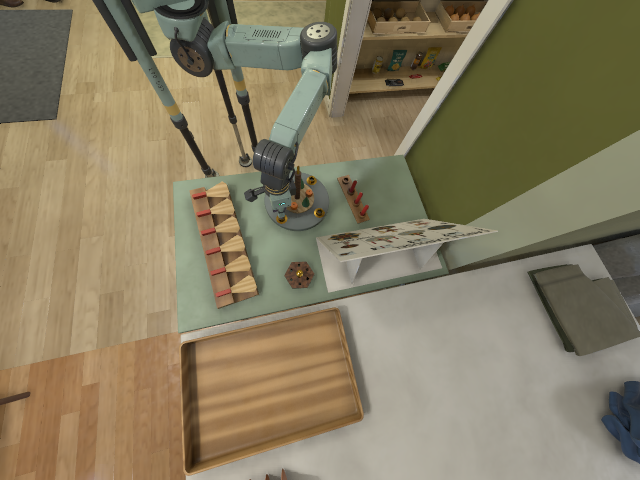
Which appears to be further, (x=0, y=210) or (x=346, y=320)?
(x=0, y=210)

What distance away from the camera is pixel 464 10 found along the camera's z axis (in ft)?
5.556

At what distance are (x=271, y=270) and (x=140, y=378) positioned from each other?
1149 mm

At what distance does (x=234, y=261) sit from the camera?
2.354 feet

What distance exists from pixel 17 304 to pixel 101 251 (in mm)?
469

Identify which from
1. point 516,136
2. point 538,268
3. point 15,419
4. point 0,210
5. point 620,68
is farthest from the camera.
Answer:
point 0,210

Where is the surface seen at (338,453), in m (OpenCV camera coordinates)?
(0.048, 0.559, 0.611)

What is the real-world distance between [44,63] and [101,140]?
35.88 inches

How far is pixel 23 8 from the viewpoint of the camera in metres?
2.013

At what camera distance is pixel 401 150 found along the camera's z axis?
3.365ft

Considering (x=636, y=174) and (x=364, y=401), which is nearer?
(x=636, y=174)

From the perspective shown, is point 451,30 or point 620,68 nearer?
point 620,68

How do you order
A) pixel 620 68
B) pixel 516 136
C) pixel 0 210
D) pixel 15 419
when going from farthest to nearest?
pixel 0 210, pixel 15 419, pixel 516 136, pixel 620 68

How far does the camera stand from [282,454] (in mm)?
598

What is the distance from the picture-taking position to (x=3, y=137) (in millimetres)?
1617

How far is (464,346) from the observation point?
28.89 inches

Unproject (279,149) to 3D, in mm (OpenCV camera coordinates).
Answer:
(-82, -184, 475)

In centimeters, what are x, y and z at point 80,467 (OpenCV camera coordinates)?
(-115.0, 109.3, 112.2)

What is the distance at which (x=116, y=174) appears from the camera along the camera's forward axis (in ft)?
5.312

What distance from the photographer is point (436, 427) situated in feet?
2.147

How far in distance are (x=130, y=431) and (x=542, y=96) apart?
204.3cm

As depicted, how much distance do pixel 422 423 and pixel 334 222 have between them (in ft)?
2.136

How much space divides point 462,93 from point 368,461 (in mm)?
1061
